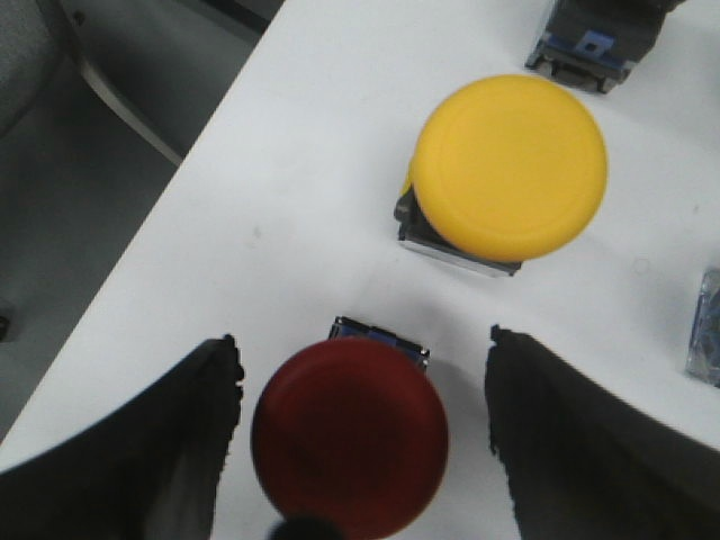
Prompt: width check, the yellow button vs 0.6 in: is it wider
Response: Yes.

